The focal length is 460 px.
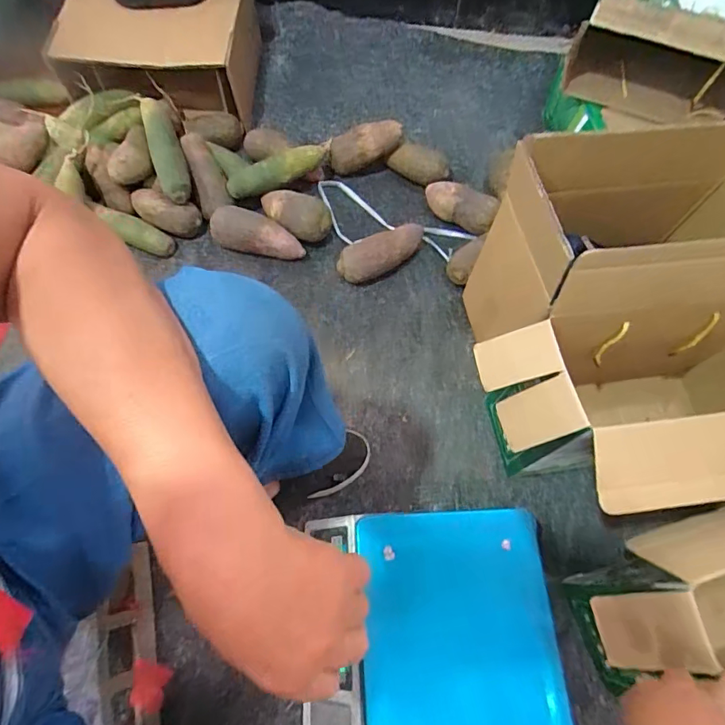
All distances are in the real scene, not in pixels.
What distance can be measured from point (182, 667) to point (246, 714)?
0.333 feet

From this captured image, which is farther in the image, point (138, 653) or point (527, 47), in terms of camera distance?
point (527, 47)

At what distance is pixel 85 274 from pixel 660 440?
529mm

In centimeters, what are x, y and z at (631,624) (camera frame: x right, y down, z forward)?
(25.0, 24.4, 42.6)

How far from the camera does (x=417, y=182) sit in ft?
3.091

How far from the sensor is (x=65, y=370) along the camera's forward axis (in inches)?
9.64

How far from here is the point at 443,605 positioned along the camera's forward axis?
55.8 centimetres

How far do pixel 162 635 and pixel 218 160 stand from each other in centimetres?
78.7

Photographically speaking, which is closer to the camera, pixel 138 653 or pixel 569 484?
pixel 138 653

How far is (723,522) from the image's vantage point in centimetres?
48.9

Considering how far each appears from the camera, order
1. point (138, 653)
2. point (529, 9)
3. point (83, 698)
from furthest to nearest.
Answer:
point (529, 9) → point (138, 653) → point (83, 698)

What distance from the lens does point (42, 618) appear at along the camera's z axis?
1.175 feet

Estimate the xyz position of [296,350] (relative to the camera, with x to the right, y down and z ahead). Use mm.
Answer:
(-45, -8, 309)

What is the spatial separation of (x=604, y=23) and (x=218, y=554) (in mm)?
999

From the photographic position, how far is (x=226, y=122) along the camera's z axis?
94.1 centimetres

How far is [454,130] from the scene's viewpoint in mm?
1037

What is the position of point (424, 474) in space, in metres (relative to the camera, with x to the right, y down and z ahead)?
(0.095, 0.172, 0.702)

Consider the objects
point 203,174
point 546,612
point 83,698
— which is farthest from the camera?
point 203,174

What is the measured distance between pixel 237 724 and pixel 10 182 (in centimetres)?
64.4

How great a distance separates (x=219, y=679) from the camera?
591mm

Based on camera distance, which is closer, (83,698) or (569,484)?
(83,698)

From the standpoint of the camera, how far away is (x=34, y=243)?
242 mm

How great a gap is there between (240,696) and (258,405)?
50.1cm
